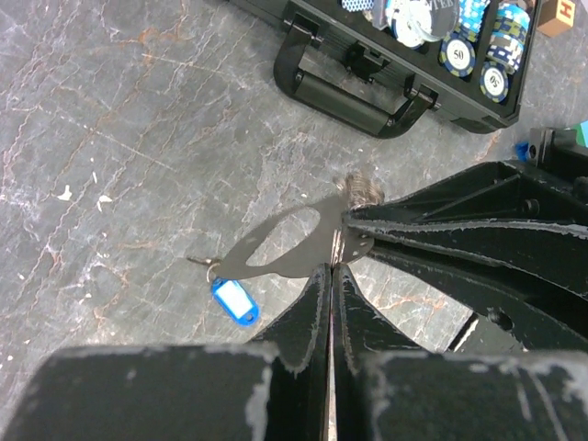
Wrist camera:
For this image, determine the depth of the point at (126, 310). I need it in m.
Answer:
About 0.316 meters
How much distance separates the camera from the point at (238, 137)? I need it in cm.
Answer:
About 34.3 centimeters
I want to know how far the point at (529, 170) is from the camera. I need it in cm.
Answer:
About 16.1 centimeters
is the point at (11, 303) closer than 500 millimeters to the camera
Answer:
Yes
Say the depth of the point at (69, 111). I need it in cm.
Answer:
About 30.7 centimeters
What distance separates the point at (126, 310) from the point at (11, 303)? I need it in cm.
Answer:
About 7.2 centimeters
